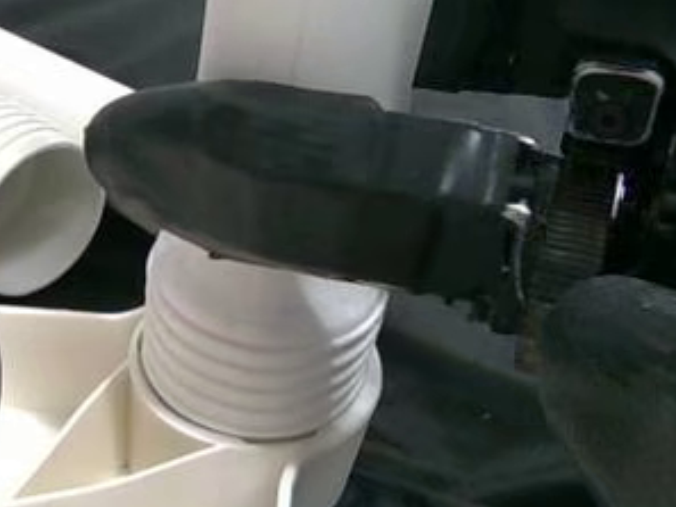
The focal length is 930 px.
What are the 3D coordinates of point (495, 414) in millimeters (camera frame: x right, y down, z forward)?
(36, 38, 225)

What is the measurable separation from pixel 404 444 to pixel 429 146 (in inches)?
3.98

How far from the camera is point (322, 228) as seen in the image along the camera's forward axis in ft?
0.434

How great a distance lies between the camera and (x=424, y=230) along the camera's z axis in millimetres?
129

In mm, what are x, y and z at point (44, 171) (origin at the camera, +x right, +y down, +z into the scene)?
(-76, -21, 233)

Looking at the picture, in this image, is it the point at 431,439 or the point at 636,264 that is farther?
the point at 431,439

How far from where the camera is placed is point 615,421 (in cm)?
8.9

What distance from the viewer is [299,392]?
6.78 inches

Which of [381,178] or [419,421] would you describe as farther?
[419,421]

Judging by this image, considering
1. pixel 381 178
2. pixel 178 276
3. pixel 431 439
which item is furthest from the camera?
pixel 431 439

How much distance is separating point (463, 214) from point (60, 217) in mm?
140

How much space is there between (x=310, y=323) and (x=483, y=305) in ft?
0.123

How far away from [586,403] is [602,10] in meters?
0.065

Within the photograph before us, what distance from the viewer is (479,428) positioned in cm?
22.0

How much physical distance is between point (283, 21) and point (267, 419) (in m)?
0.074

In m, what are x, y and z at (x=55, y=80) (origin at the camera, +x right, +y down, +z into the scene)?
(-0.081, -0.050, 0.261)

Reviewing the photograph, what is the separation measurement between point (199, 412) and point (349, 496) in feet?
0.139

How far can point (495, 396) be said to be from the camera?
22.9 centimetres

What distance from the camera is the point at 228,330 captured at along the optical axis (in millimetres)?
164

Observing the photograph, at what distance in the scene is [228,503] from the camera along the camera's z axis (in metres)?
0.175

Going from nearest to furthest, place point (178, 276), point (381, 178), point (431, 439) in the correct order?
point (381, 178)
point (178, 276)
point (431, 439)

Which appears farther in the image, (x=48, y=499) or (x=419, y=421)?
(x=419, y=421)

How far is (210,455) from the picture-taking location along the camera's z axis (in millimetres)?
170
